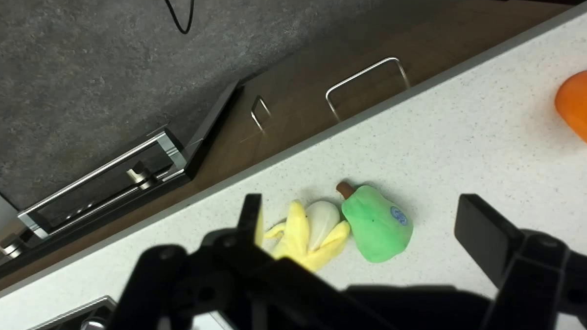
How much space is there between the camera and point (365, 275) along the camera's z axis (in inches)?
19.22

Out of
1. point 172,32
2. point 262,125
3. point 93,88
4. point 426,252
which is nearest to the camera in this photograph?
point 426,252

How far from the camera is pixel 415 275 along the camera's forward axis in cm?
48.3

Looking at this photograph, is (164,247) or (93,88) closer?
(164,247)

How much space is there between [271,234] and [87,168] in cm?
136.5

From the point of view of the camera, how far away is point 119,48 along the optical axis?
1.253 m

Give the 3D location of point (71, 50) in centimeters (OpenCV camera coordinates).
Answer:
(-79.3, -40.9, 126.4)

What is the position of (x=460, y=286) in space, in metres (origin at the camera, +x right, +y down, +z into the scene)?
(0.224, 0.164, 0.489)

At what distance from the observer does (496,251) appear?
0.131m

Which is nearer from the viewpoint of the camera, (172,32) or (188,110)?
(172,32)

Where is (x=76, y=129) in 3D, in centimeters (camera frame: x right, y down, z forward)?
(-86.7, -14.3, 141.6)

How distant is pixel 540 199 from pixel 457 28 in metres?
0.256

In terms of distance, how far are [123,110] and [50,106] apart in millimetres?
288

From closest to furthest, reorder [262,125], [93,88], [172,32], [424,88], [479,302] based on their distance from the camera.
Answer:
[479,302]
[424,88]
[262,125]
[172,32]
[93,88]

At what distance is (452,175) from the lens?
41.0cm

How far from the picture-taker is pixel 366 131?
0.390 metres

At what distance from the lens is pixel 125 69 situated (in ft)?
4.223

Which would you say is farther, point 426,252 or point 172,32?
point 172,32

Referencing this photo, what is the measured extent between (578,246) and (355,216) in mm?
290

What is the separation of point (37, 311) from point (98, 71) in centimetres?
98.8

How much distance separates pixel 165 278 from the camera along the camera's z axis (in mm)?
97

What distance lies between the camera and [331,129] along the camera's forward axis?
1.361 ft

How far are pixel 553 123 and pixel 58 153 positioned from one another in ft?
5.449
